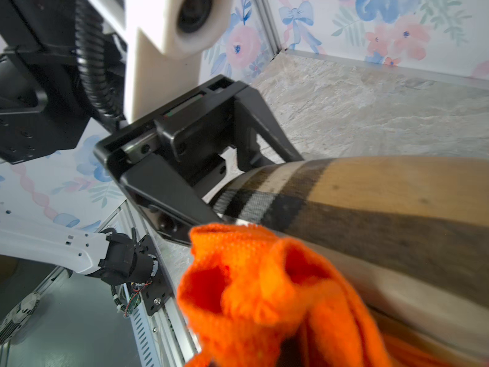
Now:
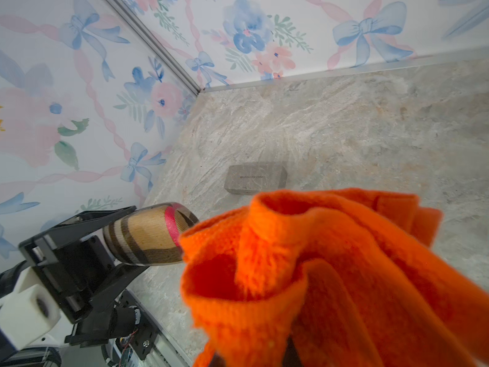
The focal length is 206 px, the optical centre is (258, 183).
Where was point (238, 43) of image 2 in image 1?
[361, 4]
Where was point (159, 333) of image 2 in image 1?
[172, 296]
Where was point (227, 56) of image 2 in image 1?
[337, 17]
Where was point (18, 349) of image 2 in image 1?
moved
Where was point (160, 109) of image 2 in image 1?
[233, 56]
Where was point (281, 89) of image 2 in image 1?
[393, 81]
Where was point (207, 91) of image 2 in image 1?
[290, 54]
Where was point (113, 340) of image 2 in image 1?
[126, 282]
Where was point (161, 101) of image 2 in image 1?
[237, 47]
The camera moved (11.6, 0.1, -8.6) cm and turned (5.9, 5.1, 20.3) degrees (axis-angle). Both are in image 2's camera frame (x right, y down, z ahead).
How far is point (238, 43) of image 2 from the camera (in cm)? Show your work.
Same point in image 1: (361, 4)
Lens distortion: small, but non-square pixels can throw off triangulation
Depth by eye ≈ 62.0 cm
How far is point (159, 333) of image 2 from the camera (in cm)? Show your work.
Same point in image 1: (172, 296)
Lens distortion: small, but non-square pixels can throw off triangulation
Depth by eye ≈ 50.2 cm
